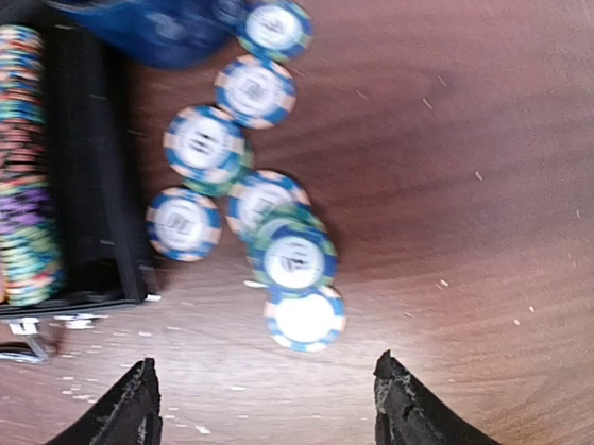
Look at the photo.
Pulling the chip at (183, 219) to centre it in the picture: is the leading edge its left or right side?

right

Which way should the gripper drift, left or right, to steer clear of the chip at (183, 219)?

right

